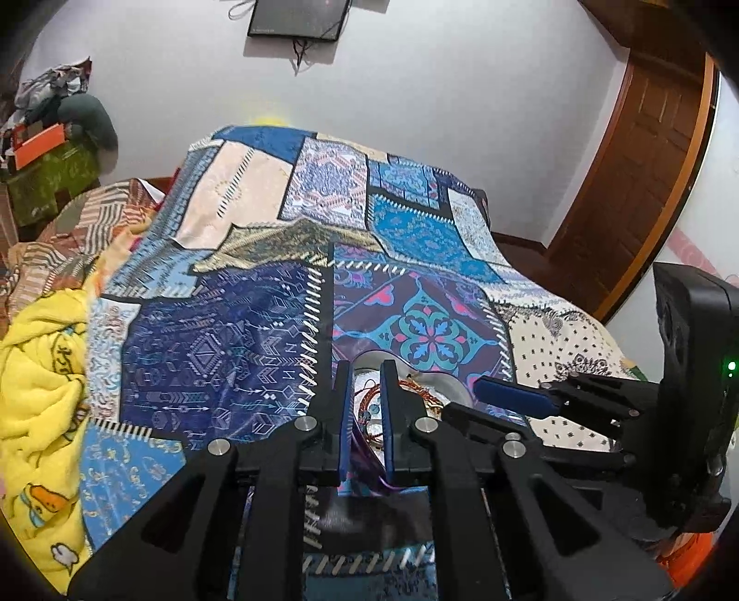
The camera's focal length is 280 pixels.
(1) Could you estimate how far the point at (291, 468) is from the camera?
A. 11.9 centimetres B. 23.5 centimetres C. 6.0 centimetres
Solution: C
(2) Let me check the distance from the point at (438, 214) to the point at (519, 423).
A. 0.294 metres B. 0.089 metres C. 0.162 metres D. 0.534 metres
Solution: D
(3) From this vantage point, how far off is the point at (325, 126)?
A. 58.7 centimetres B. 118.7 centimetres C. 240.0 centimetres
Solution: B
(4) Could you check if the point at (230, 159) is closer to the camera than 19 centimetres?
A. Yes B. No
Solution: B
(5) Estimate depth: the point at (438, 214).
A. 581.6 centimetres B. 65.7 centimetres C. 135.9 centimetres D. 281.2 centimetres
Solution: B
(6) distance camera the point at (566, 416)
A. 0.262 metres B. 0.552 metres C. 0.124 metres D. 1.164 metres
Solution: C
